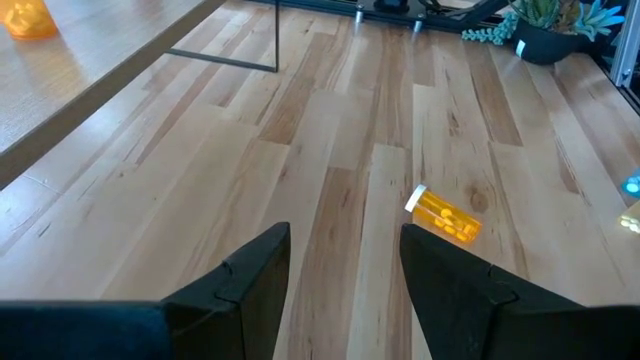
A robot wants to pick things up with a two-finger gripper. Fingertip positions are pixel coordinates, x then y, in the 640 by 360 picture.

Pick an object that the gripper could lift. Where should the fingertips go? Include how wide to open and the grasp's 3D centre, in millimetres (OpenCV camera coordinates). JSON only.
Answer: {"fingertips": [[397, 196], [487, 243]], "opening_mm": 88, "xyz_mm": [109, 33, 298]}

